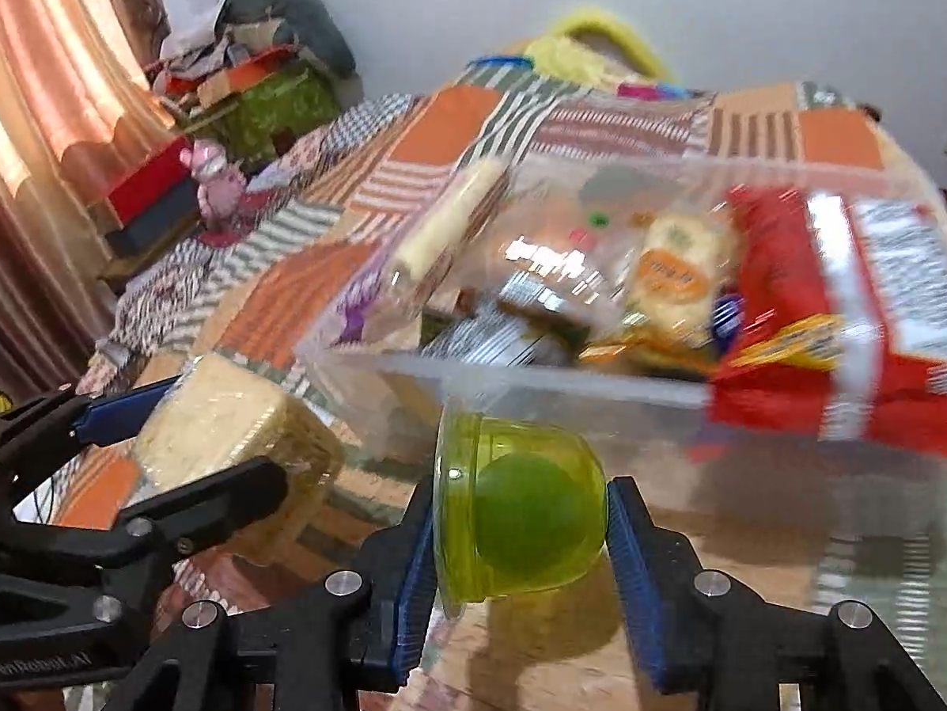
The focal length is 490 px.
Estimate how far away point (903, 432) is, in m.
0.093
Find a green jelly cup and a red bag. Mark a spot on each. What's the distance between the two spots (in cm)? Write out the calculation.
Green jelly cup: at (521, 506), depth ≈ 8.9 cm
Red bag: at (877, 316), depth ≈ 10.1 cm
Offset across the image ≈ 9.9 cm
Depth offset = 10.1 - 8.9 = 1.2 cm
Distance = sqrt(offset across the image^2 + depth offset^2) = sqrt(9.9^2 + 1.2^2) = 10.0 cm
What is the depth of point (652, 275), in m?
0.178
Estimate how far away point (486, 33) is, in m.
1.290
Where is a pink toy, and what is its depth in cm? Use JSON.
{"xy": [217, 189], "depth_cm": 89.4}
